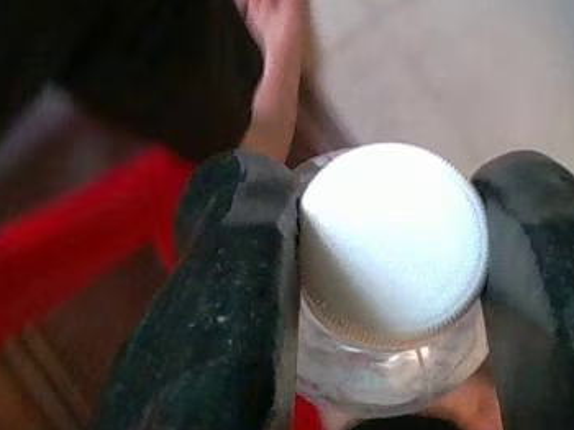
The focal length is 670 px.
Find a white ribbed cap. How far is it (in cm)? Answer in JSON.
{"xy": [394, 245], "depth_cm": 8.7}
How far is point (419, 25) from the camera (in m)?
0.631
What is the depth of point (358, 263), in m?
0.086
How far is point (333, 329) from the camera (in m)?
0.087
